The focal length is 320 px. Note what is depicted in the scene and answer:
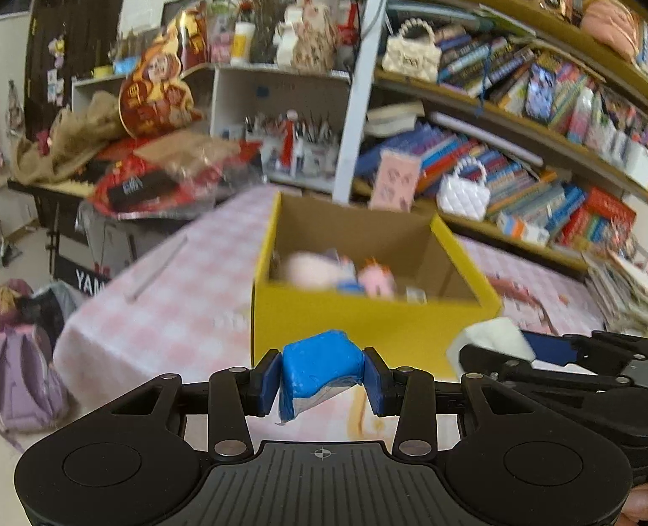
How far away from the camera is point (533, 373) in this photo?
11.9 cm

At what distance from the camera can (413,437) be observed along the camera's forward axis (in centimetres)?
6.2

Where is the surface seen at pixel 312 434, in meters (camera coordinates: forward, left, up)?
(0.264, 0.011, -0.160)

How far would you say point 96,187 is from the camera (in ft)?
1.994

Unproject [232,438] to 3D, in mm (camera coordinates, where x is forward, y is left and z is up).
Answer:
(62, 21, -40)

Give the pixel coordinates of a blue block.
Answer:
[321, 364]

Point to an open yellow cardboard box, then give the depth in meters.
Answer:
(366, 322), 0.277 meters

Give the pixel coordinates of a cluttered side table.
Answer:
[125,187]

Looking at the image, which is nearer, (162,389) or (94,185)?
(162,389)

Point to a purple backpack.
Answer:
(17,368)

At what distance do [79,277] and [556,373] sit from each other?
1350 millimetres

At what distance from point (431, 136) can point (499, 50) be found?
306 millimetres

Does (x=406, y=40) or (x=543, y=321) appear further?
(x=406, y=40)

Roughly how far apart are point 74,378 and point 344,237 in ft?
1.555

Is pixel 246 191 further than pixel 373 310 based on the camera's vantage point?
Yes

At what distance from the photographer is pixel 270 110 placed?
0.992 m

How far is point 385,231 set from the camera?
0.468 m

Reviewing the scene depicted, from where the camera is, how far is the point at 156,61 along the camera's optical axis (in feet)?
2.194

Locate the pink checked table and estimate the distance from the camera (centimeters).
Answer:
[171, 301], 37.9 centimeters

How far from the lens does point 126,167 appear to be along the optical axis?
66.7cm

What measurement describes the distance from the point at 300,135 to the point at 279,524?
98.5 cm

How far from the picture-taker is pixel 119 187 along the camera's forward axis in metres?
0.556
